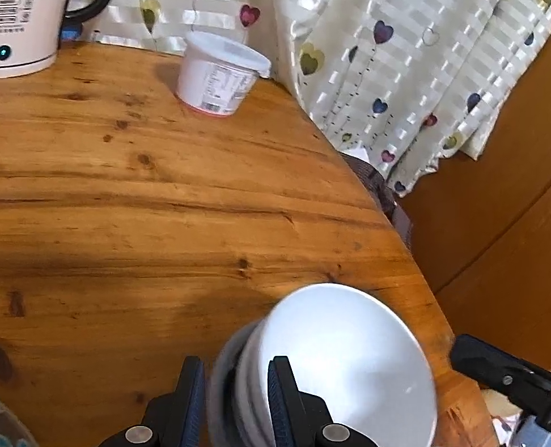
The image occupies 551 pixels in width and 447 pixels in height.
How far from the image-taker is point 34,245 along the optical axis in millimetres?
196

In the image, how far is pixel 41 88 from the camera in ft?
1.07

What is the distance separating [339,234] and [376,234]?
2.76 inches

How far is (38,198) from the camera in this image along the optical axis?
8.82 inches

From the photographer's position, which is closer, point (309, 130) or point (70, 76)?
point (70, 76)

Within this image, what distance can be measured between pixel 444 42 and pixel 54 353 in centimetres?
99.4

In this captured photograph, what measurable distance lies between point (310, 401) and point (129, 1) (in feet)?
2.06

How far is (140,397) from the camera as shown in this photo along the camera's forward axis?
6.56 inches

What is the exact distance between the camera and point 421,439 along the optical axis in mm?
143

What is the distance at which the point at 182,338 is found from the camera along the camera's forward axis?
20.7 cm

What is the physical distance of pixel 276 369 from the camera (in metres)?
0.11

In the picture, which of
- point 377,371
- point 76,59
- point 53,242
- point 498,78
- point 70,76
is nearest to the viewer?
point 377,371

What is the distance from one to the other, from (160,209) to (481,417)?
39.9cm

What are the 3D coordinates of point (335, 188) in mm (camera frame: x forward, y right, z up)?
(456, 80, 47)

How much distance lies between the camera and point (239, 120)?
1.534 ft

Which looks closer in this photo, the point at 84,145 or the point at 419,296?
the point at 84,145

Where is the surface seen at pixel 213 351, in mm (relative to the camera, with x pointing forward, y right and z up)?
(211, -39, -82)

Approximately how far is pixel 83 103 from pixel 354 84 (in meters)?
0.71

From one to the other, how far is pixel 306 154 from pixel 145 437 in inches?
17.92

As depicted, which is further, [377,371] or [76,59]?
[76,59]

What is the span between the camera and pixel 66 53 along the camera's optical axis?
0.42m

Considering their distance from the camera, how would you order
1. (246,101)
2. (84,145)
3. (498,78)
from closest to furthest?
(84,145), (246,101), (498,78)

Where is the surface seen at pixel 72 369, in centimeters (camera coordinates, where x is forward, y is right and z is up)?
(15.7, -11.2, -7.9)
